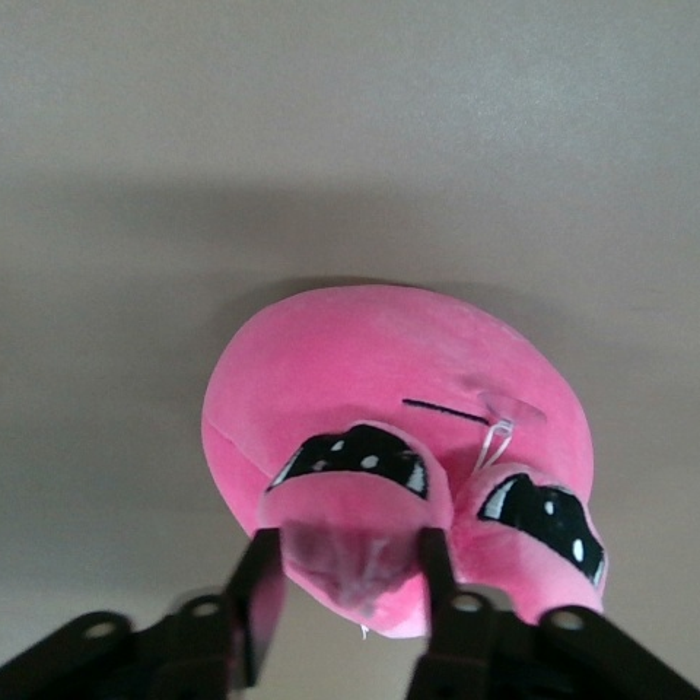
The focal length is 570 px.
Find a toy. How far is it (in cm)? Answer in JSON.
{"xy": [375, 414], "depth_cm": 19.6}
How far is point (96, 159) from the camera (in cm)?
29.7
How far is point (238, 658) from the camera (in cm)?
11.4
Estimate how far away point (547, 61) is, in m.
0.275
